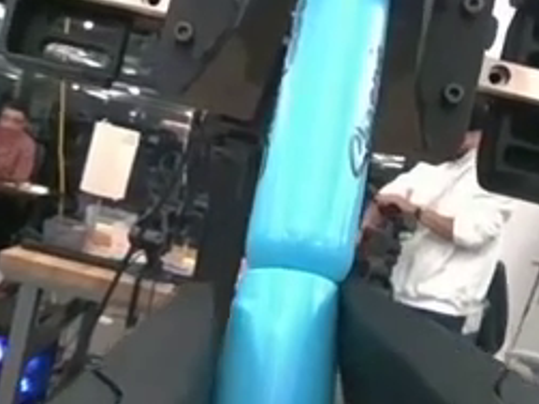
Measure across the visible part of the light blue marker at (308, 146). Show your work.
Physical size ≈ 1.6 cm
Endpoints: (268, 140), (368, 155)
Size in pixels = √((368 − 268)² + (155 − 140)²) = 101 px
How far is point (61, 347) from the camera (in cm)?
271.2
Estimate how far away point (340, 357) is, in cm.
10.3
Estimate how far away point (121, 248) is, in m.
2.211
